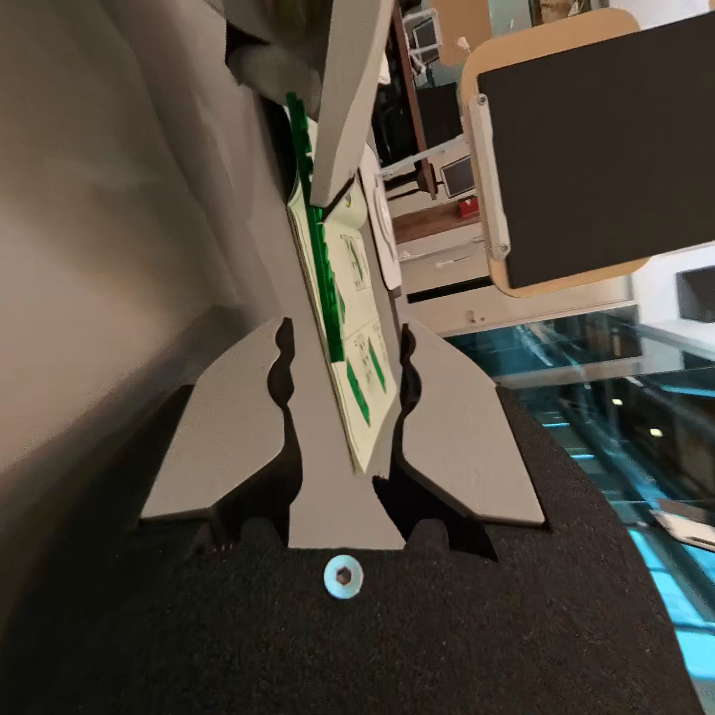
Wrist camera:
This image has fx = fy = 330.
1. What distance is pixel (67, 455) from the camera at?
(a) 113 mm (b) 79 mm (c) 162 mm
(b)
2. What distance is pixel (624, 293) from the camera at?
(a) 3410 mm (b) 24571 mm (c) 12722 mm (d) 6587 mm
(a)
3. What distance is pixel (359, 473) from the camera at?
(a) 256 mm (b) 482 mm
(a)
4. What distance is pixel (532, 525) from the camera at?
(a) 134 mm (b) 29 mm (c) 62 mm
(c)
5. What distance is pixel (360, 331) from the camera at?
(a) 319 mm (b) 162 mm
(a)
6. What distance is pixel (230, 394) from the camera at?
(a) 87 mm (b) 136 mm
(a)
